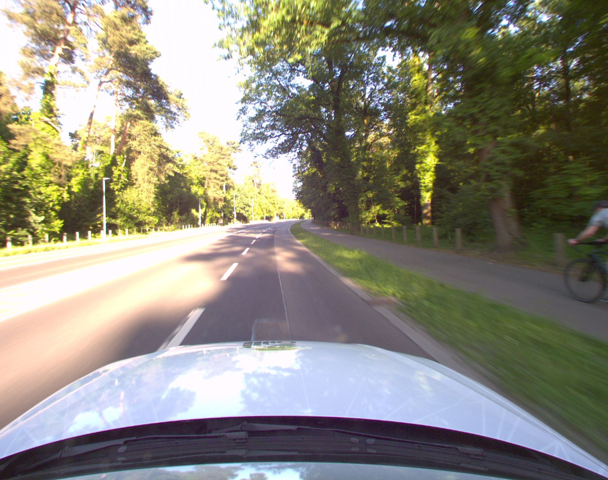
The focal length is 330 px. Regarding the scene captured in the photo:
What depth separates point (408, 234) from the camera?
68.6ft

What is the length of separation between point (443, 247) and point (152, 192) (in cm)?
2875

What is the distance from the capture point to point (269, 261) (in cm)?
1173

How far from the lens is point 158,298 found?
20.2ft

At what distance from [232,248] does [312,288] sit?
33.0ft

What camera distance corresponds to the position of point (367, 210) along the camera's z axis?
115 ft

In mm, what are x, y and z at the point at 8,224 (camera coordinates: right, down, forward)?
(-17473, -865, 17344)

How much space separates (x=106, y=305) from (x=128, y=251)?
1093 cm

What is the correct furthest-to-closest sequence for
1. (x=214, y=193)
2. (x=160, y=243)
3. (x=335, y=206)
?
(x=214, y=193) → (x=335, y=206) → (x=160, y=243)

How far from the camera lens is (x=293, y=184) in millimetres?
75671

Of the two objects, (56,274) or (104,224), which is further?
(104,224)

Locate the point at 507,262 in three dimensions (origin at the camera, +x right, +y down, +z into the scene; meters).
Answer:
(5.60, 0.58, 10.00)

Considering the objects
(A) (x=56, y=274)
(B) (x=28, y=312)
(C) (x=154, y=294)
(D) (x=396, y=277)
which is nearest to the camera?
(B) (x=28, y=312)

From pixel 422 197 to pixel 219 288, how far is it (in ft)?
68.5

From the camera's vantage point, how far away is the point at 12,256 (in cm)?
1360

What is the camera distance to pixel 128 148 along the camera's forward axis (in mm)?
33148

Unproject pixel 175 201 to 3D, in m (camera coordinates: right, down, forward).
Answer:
(-26.54, -7.86, 64.03)

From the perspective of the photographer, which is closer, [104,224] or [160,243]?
[160,243]

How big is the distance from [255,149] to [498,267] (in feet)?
71.3

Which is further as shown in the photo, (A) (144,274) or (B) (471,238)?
(B) (471,238)

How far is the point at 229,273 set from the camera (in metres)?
9.14

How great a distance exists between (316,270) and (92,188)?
107 feet

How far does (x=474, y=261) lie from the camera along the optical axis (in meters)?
10.5
